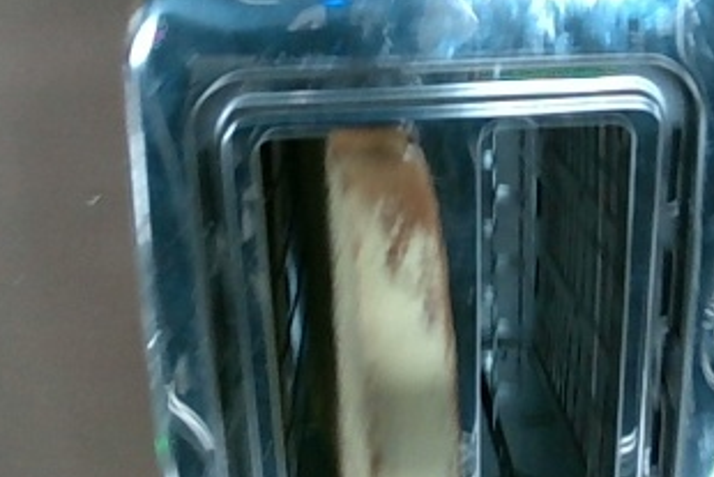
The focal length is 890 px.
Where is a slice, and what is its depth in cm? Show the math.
Location: (395, 358)
Edge pixels: (335, 366), (457, 361)
Apparent size = sqrt((457 - 335)^2 + (366 - 361)^2) = 122 px
Physical size: about 2.8 cm
Distance from the camera = focal length * physical size / apparent size = 890 * 2.8 / 122 = 20.4 cm
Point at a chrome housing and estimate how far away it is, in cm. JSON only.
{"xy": [441, 31], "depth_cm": 19.5}
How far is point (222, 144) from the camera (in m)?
0.205
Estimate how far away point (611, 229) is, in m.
0.237
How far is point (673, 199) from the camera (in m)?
0.216
